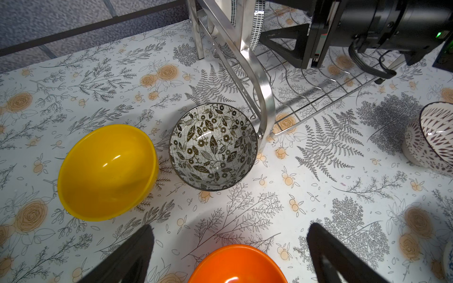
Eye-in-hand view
(1) Figure out if the end effector must move up or down in its own image frame to point at the dish rack at (321, 89).
A: down
B: up
Solution: B
(2) On which side, left or right, of the fingers is the dark floral bowl at (213, 140)?
A: right
B: left
Solution: B
(3) Left or right of the claw is the yellow bowl at (109, 170)?
A: right
B: left
Solution: B
(4) How do I reposition the tool tip sideways and up or down so it's aimed at the orange bowl at (236, 263)?
A: right: 9 mm, down: 121 mm
B: right: 9 mm, up: 121 mm
Solution: A
(5) Should you shift left or right to be lined up with the dish rack at (321, 89)?
A: left
B: right
Solution: B
(6) What's the depth of the orange bowl at (236, 263) in this frame?
A: 190 mm
B: 695 mm
C: 363 mm
D: 99 mm
Solution: A
(7) How much more must the gripper move forward for its fingers to be level with the yellow bowl at (109, 170)?
A: 401 mm
B: 715 mm
C: 126 mm
D: 225 mm
Solution: C
